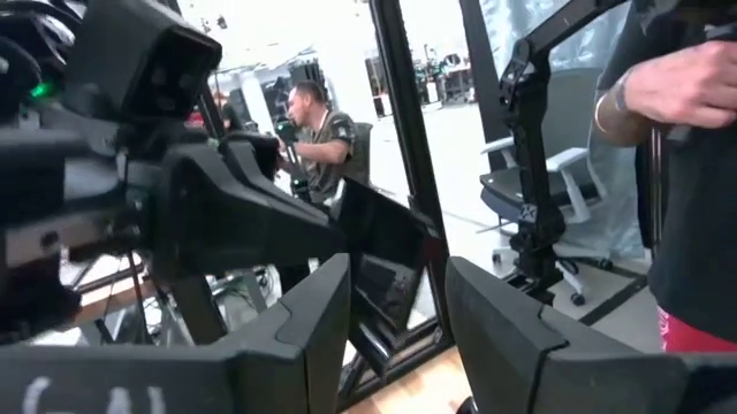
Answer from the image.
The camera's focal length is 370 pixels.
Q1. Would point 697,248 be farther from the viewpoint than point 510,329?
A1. yes

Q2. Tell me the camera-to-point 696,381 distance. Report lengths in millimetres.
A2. 36

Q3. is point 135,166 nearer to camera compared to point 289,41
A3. yes

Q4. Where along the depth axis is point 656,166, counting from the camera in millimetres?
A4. 1847

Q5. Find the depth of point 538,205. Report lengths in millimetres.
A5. 747

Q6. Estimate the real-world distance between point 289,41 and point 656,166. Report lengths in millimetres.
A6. 4198

